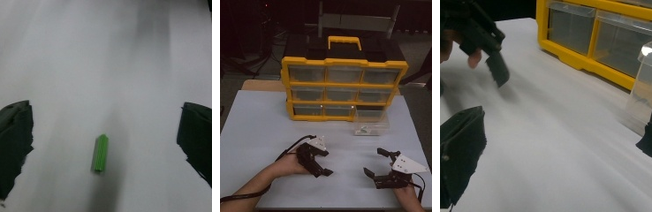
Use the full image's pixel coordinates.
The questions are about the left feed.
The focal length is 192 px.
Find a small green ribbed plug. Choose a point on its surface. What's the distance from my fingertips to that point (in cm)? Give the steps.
Where the fingertips would meet: at (103, 118), depth: about 11.4 cm
Small green ribbed plug: at (101, 153), depth: about 13.4 cm
Forward = object depth - fingertip depth = 13.4 - 11.4 = 2.0 cm
Right of the fingertips: about 0.0 cm
Down from the fingertips: about 2.5 cm
Distance = sqrt(forward^2 + right^2 + down^2) = sqrt(2.0^2 + 0.0^2 + 2.5^2) = 3.2 cm
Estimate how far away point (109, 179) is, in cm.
12.9
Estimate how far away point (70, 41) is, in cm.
17.7
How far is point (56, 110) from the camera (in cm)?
14.3
